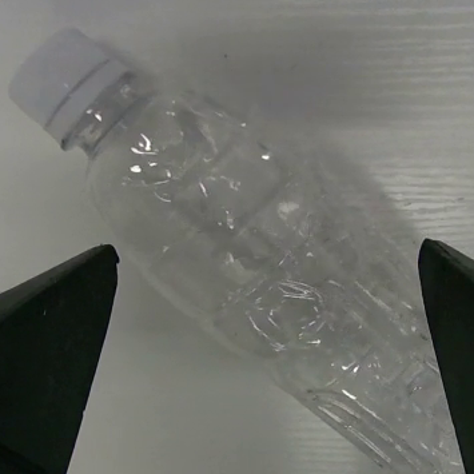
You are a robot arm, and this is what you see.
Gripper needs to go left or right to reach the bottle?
right

